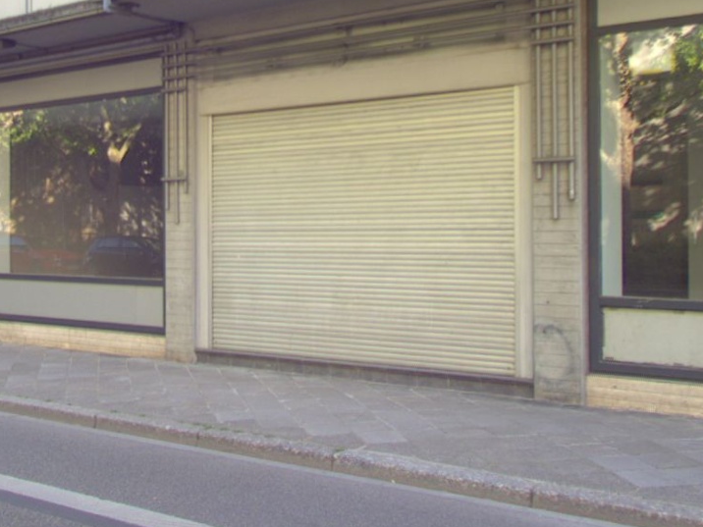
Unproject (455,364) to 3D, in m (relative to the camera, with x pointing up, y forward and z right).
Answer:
(-0.86, 9.02, 0.86)

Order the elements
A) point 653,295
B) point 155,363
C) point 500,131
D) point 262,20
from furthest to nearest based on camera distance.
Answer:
point 155,363 > point 262,20 > point 500,131 > point 653,295

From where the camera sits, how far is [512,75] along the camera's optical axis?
28.4 feet

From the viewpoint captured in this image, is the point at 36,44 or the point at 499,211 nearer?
the point at 499,211

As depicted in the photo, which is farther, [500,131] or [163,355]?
[163,355]

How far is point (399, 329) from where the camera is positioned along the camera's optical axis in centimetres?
925

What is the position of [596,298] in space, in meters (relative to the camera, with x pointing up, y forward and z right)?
(-0.26, 8.44, 1.90)

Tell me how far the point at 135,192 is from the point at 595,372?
47.2 feet

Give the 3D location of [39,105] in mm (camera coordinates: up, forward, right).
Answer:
(1898, 11564, -3804)

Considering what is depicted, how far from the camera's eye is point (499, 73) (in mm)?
8710

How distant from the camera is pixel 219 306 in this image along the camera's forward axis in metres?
10.2

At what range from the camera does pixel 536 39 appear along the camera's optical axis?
838 cm

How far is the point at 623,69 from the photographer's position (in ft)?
29.2

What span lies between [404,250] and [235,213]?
190 centimetres

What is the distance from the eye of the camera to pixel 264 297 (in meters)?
10.00

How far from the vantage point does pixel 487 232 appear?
8845 millimetres

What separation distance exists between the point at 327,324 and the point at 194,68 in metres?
3.01

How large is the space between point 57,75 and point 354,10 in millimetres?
4134

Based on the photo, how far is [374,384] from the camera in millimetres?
9279

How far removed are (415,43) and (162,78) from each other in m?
3.09

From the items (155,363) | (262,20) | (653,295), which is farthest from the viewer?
(155,363)

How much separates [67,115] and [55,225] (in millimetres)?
6877

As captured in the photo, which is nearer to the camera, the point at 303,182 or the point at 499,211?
the point at 499,211
